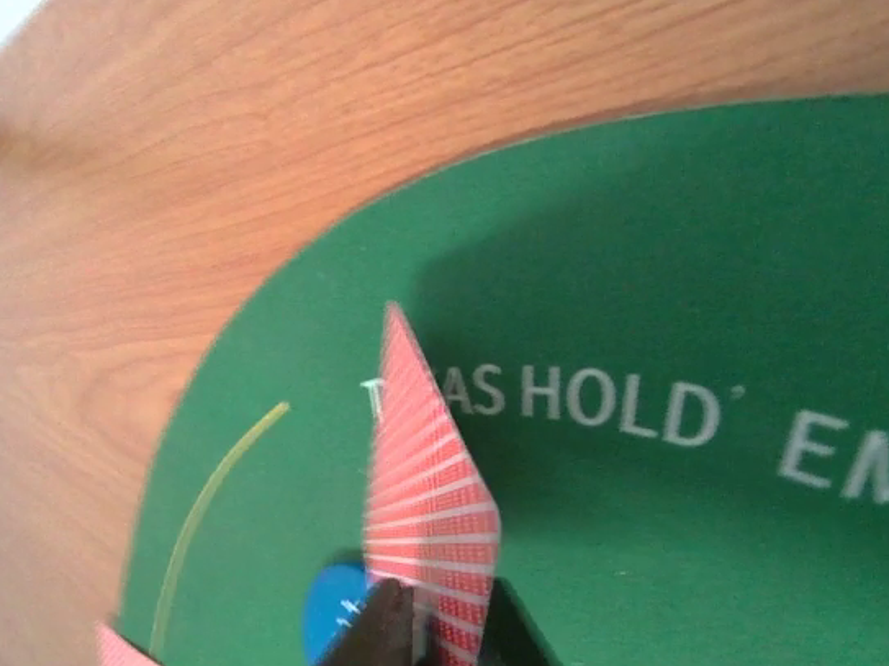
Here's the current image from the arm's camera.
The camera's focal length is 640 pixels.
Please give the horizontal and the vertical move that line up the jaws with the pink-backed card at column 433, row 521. Left 0.2 centimeters, then up 0.5 centimeters.
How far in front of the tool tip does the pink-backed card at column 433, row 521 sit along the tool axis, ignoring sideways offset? About 1.5 centimeters.
